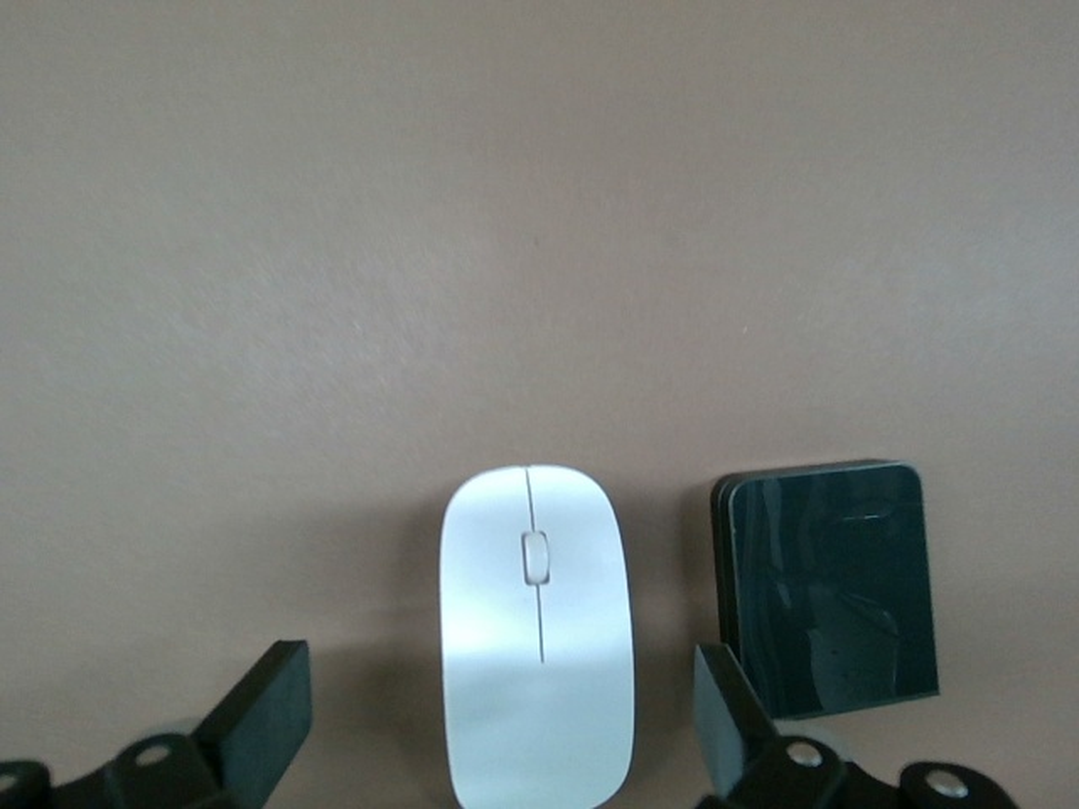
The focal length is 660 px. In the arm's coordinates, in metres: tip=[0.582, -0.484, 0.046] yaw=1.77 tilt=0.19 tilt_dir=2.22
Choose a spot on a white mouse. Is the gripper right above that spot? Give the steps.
White mouse: pixel (536, 636)
Going straight down, the gripper lands at: (492, 616)
Gap right in the image ≈ 0.014 m
Gap up in the image ≈ -0.007 m
Image right, in the arm's axes = (cos(yaw), sin(yaw)) = (cos(1.77), sin(1.77)) = (-0.198, 0.980)
Image up, in the arm's axes = (-sin(yaw), cos(yaw)) = (-0.980, -0.198)
Move = gap right × image right + gap up × image up = 0.014 × (-0.198, 0.980) + (-0.007) × (-0.980, -0.198) = (0.004, 0.015) m
Target = tip + move = (0.582, -0.484) + (0.004, 0.015) = (0.586, -0.469) m
Distance to move = √(0.004² + 0.015²) = 0.016 m
Lined up (within 0.02 m)? 0.016 < 0.02, so yes
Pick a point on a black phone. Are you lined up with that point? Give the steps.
Black phone: pixel (826, 582)
Going straight down, the gripper lands at: (492, 616)
Gap right in the image ≈ 0.113 m
Gap up in the image ≈ 0.003 m
Image right, in the arm's axes = (cos(yaw), sin(yaw)) = (cos(1.77), sin(1.77)) = (-0.198, 0.980)
Image up, in the arm's axes = (-sin(yaw), cos(yaw)) = (-0.980, -0.198)
Move = gap right × image right + gap up × image up = 0.113 × (-0.198, 0.980) + 0.003 × (-0.980, -0.198) = (-0.025, 0.110) m
Target = tip + move = (0.582, -0.484) + (-0.025, 0.110) = (0.557, -0.374) m
Distance to move = √((-0.025)² + 0.110²) = 0.113 m
Lined up (within 0.02 m)? 0.113 ≥ 0.02, so no
